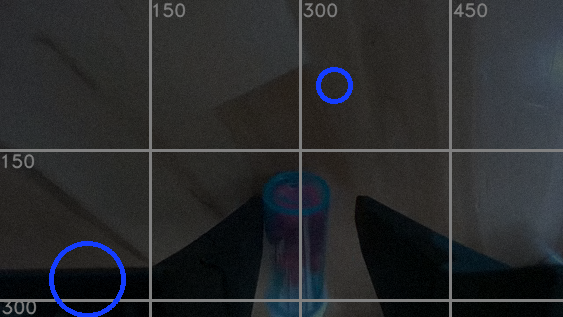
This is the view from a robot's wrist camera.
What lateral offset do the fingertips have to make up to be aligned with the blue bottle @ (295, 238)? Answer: 8 mm left, more or less.
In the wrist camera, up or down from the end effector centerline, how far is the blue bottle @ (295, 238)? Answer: Shift 6 mm down to line up.
